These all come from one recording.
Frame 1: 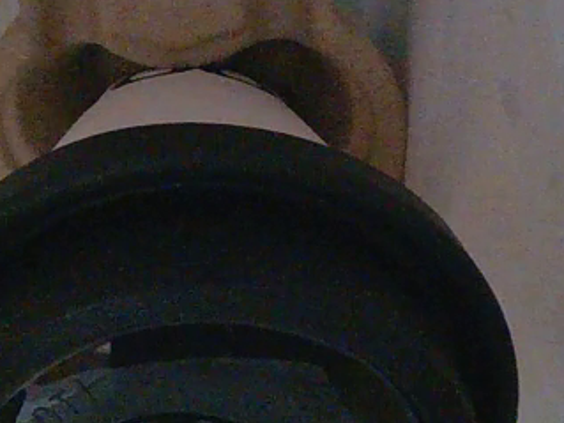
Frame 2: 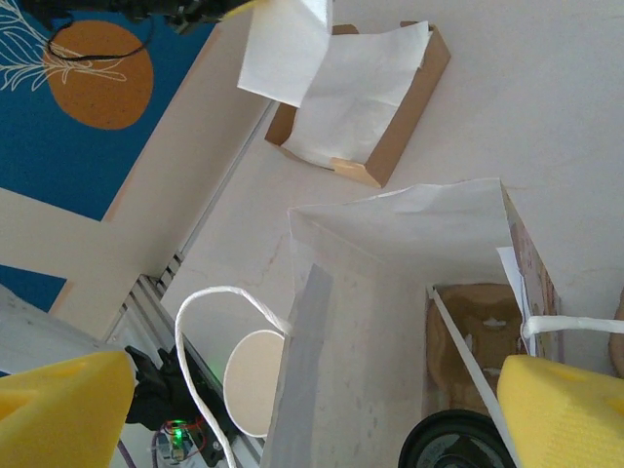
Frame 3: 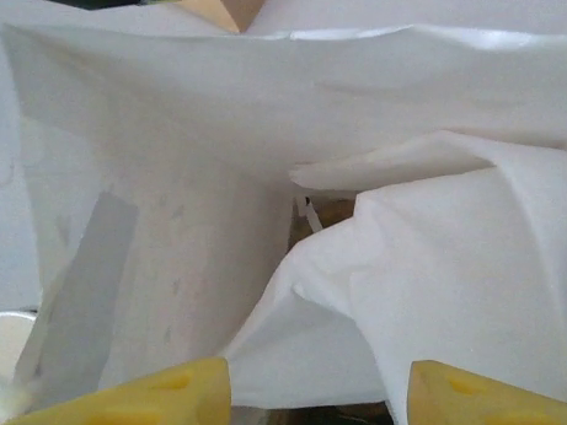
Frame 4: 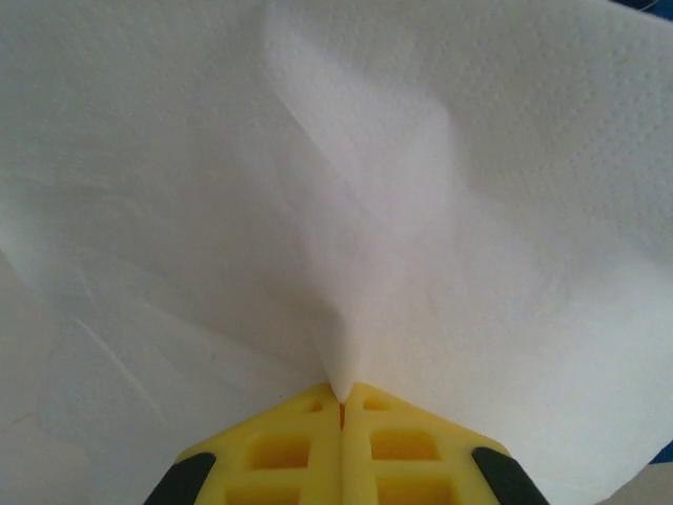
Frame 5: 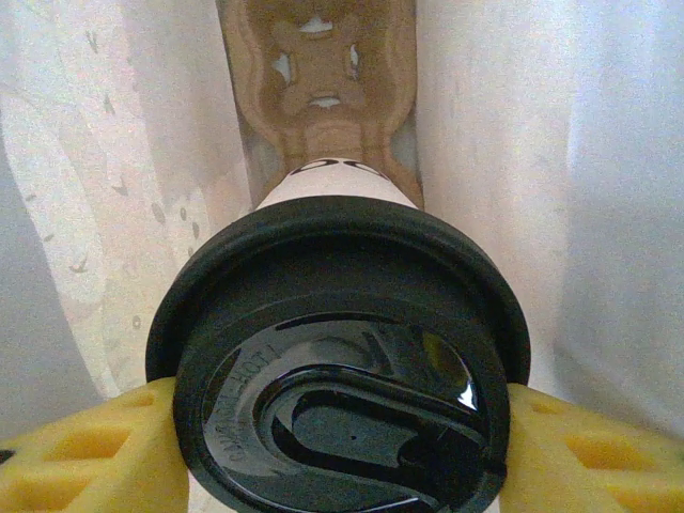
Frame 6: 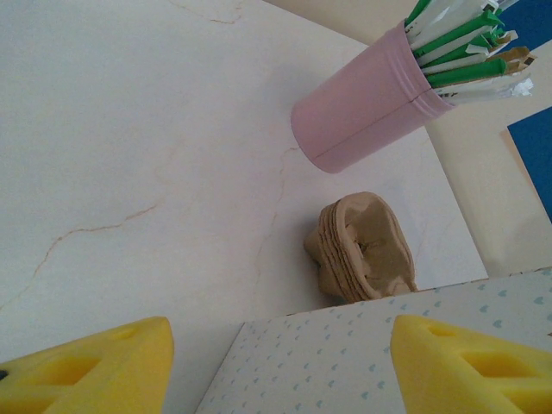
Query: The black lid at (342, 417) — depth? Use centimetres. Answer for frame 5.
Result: 8.2 centimetres
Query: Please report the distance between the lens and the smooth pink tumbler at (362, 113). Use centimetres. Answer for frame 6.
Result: 34.8 centimetres
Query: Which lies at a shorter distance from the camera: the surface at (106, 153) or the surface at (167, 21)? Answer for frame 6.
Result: The surface at (106, 153)
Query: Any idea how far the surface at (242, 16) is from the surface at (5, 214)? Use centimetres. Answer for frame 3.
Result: 25.4 centimetres
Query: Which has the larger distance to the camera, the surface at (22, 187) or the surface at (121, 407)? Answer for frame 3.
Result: The surface at (22, 187)
